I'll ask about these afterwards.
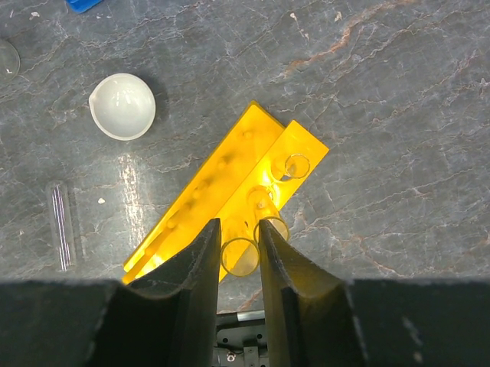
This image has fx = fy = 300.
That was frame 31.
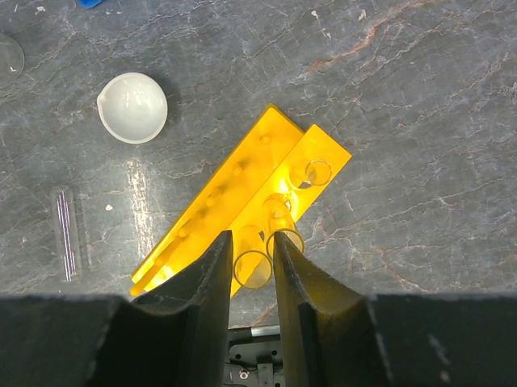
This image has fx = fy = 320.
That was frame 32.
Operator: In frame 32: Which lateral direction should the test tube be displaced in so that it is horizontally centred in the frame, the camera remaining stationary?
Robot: right
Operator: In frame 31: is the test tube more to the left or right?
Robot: left
